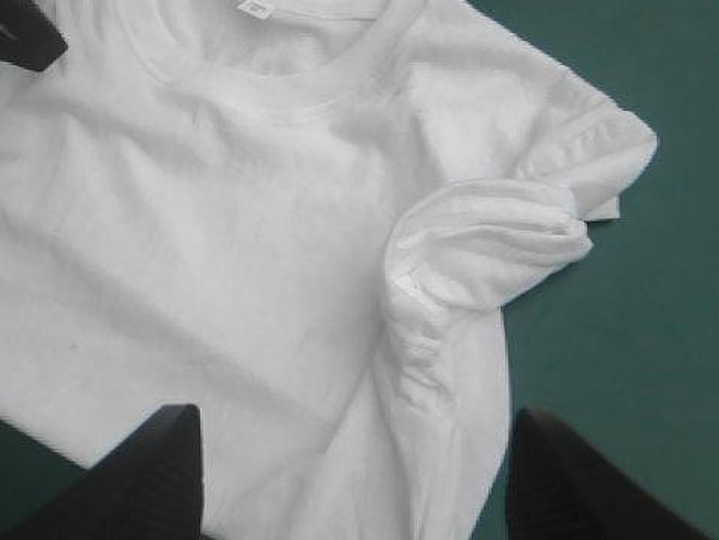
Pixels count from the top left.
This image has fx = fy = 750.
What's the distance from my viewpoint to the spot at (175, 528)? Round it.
I'd estimate 11 centimeters.

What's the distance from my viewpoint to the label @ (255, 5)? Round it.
I'd estimate 41 centimeters.

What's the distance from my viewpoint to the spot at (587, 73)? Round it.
I'd estimate 39 centimeters.

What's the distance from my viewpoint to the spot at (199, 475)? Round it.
I'd estimate 12 centimeters.

